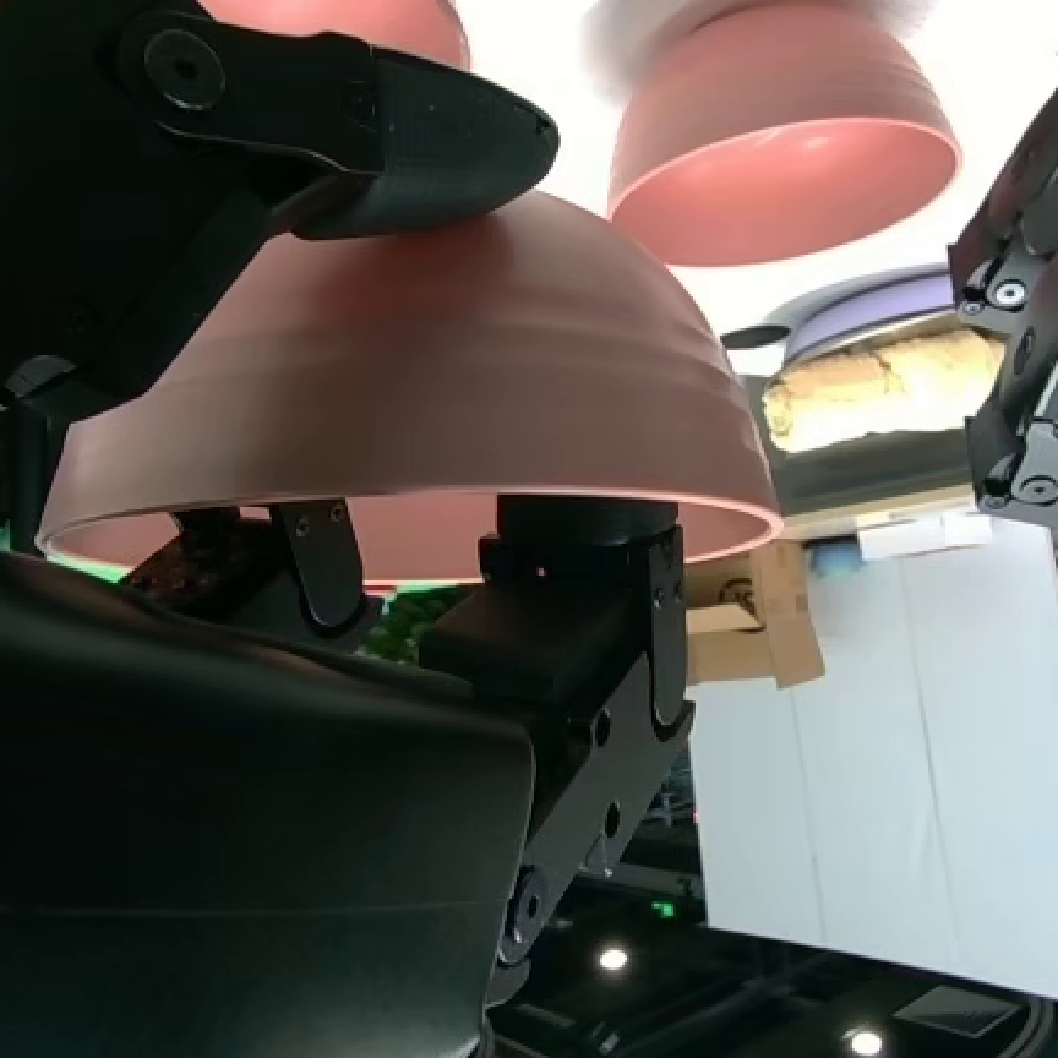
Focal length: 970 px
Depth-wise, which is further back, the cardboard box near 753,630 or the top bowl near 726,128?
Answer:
The cardboard box
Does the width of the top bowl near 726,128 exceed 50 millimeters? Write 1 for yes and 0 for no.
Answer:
1
